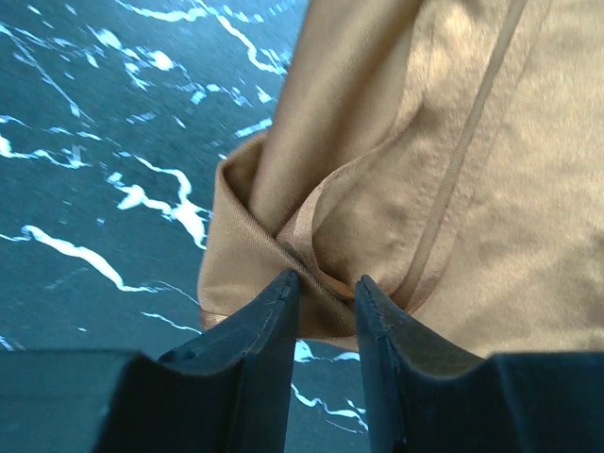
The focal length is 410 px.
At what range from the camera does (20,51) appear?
0.17m

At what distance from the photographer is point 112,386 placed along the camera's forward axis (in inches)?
1.29

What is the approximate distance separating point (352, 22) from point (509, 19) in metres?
0.06

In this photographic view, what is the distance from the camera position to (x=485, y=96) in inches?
5.44

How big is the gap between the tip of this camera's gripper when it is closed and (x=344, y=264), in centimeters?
1.2

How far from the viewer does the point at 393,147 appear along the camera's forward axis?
0.14m

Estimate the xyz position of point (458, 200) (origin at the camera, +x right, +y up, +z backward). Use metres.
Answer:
(0.058, 0.010, -0.147)

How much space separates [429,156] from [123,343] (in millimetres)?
163

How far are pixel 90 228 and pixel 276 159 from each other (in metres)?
0.10

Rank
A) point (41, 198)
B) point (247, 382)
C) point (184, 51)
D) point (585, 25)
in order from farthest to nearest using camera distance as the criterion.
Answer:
1. point (41, 198)
2. point (184, 51)
3. point (585, 25)
4. point (247, 382)

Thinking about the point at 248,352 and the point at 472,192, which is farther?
the point at 472,192

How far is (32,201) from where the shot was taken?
0.19 metres

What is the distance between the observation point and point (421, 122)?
14.2 centimetres

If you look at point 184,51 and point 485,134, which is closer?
point 485,134

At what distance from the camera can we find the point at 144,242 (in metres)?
0.18

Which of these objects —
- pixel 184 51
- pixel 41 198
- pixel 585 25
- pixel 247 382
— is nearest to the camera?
pixel 247 382

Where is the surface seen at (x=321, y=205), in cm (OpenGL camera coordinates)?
(0.7, 0.8, -14.7)

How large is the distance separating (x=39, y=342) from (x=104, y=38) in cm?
14.4

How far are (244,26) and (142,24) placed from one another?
0.131 feet

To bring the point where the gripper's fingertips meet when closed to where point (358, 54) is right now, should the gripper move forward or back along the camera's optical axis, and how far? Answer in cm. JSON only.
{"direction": "back", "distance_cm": 1.9}

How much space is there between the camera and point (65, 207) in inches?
7.26

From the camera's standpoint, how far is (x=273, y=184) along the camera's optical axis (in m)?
0.14

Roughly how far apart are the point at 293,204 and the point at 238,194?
0.072ft

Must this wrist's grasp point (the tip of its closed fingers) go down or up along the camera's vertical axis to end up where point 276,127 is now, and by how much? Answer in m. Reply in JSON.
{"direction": "up", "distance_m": 0.054}

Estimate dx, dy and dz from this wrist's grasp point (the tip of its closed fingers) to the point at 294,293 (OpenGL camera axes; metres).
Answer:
(-0.011, -0.003, 0.015)

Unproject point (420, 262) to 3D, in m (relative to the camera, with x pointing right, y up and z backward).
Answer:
(0.045, -0.014, -0.153)

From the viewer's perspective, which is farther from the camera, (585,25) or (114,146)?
(114,146)
